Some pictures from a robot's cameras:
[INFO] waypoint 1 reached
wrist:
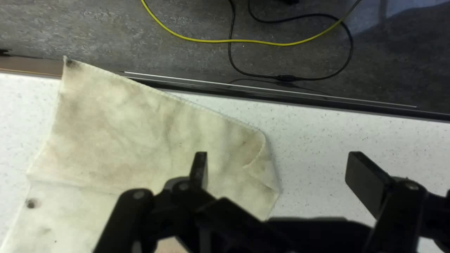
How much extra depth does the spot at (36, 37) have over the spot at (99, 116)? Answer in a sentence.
The depth gap between the spot at (99, 116) and the farther spot at (36, 37) is 777 mm.
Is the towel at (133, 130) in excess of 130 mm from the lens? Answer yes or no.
yes
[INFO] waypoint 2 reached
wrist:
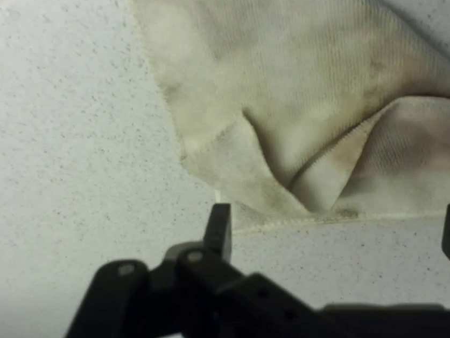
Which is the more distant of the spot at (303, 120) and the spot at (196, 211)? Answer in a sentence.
When the spot at (303, 120) and the spot at (196, 211) are compared by camera distance, the farther is the spot at (196, 211).
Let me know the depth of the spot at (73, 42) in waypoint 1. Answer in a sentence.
The spot at (73, 42) in waypoint 1 sits 1078 mm from the camera.
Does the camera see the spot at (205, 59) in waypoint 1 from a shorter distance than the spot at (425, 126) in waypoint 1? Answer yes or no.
no
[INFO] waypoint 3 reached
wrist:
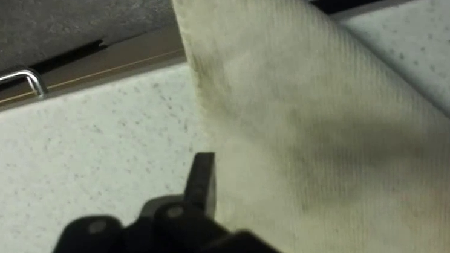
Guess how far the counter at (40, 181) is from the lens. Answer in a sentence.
Looking through the camera, the counter at (40, 181) is about 287 mm away.
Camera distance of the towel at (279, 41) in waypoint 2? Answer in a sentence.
The scene depth at the towel at (279, 41) in waypoint 2 is 228 mm.
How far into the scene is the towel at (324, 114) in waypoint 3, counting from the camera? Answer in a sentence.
The towel at (324, 114) in waypoint 3 sits 197 mm from the camera.
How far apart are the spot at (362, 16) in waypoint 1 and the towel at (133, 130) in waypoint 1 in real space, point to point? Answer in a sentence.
The distance of the spot at (362, 16) in waypoint 1 from the towel at (133, 130) in waypoint 1 is about 1186 mm.
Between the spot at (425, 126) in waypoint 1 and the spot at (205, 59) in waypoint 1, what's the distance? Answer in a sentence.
The distance separating the spot at (425, 126) in waypoint 1 and the spot at (205, 59) in waypoint 1 is roughly 913 mm.
